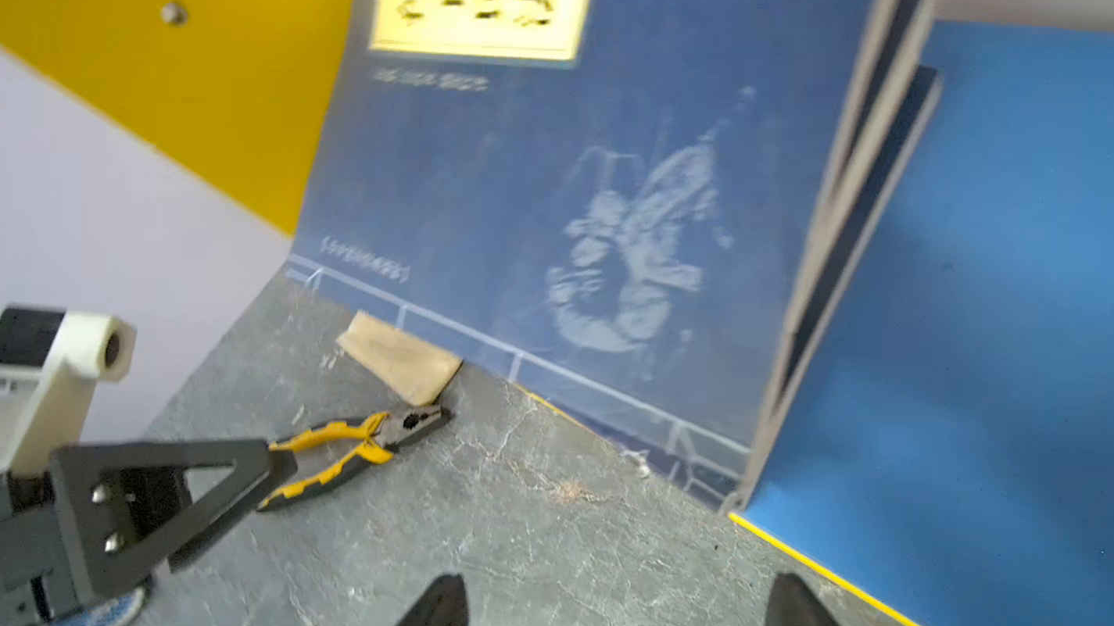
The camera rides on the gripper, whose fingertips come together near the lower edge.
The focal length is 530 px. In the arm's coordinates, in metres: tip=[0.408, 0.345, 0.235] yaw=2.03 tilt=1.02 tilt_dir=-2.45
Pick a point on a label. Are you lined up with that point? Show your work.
Label: pixel (478, 1)
Spot straight below the gripper: (754, 611)
Gap right in the picture ≈ -0.037 m
Gap up in the picture ≈ 0.159 m
Picture right, in the arm's axes = (cos(yaw), sin(yaw)) = (cos(2.03), sin(2.03)) = (-0.443, 0.896)
Picture up, in the arm's axes = (-sin(yaw), cos(yaw)) = (-0.896, -0.443)
Move = gap right · picture right + gap up · picture up = -0.037 · (-0.443, 0.896) + 0.159 · (-0.896, -0.443) = (-0.126, -0.104) m
Target = tip + move = (0.408, 0.345) + (-0.126, -0.104) = (0.282, 0.241) m
Length of the move = √((-0.126)² + (-0.104)²) = 0.163 m
Lined up (within 0.02 m)? 0.163 ≥ 0.02, so no
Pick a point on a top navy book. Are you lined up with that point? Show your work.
Top navy book: pixel (588, 121)
Spot straight below the gripper: (754, 611)
Gap right in the picture ≈ -0.003 m
Gap up in the picture ≈ 0.109 m
Picture right, in the arm's axes = (cos(yaw), sin(yaw)) = (cos(2.03), sin(2.03)) = (-0.443, 0.896)
Picture up, in the arm's axes = (-sin(yaw), cos(yaw)) = (-0.896, -0.443)
Move = gap right · picture right + gap up · picture up = -0.003 · (-0.443, 0.896) + 0.109 · (-0.896, -0.443) = (-0.096, -0.051) m
Target = tip + move = (0.408, 0.345) + (-0.096, -0.051) = (0.312, 0.294) m
Length of the move = √((-0.096)² + (-0.051)²) = 0.109 m
Lined up (within 0.02 m)? 0.109 ≥ 0.02, so no
